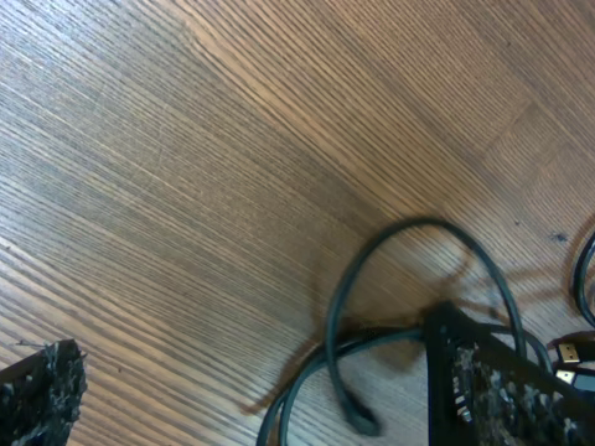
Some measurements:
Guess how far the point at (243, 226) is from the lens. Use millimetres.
~207 millimetres.
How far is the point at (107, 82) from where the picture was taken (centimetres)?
~17.3 centimetres.
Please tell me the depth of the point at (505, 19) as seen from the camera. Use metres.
~0.210 metres.
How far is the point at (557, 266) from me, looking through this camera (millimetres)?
~268 millimetres.
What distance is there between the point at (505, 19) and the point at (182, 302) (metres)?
~0.224 metres.
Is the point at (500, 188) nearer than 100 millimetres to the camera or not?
No.
